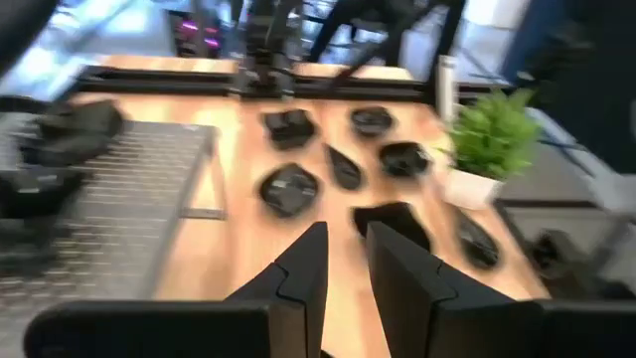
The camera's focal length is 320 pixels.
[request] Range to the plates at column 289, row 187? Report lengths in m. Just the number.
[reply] 0.444
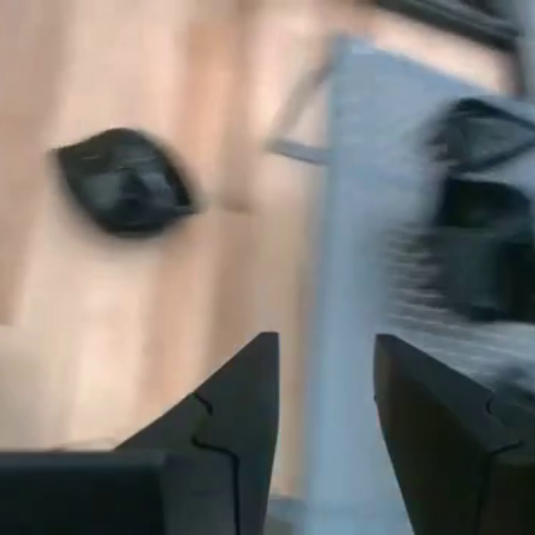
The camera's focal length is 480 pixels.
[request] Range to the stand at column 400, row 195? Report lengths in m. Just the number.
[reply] 0.297
